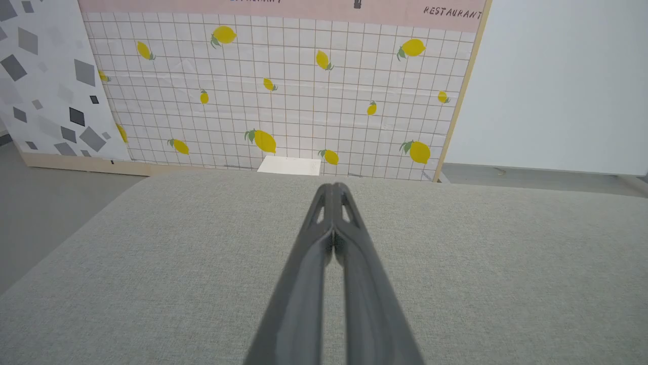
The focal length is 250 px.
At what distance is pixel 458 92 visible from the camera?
0.834 meters

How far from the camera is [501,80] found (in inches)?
38.64

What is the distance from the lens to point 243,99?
2.908 ft

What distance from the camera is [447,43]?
0.765 metres

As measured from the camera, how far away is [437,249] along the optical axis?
303 mm

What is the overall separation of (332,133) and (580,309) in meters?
0.794

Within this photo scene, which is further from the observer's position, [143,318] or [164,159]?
[164,159]

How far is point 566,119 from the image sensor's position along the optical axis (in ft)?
3.431

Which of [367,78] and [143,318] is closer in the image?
[143,318]

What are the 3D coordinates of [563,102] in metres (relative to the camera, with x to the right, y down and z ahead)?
(1.023, -0.309, 1.010)

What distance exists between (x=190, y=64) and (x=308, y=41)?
1.353 ft

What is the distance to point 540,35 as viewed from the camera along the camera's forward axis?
89.2 cm

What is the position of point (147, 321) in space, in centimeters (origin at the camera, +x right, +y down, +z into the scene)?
(-16.0, 13.3, 21.7)

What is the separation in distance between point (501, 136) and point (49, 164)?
2095mm

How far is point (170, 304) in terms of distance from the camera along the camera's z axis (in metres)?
0.232

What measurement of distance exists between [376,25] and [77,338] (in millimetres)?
899

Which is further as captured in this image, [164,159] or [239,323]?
[164,159]

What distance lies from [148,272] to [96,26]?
0.969 meters

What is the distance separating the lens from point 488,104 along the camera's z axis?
1.033 meters

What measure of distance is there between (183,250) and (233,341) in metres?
0.133

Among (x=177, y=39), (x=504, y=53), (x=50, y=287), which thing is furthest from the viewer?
(x=504, y=53)

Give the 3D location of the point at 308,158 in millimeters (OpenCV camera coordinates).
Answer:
(-62, -63, 994)

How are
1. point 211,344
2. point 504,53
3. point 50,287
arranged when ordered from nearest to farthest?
point 211,344 → point 50,287 → point 504,53
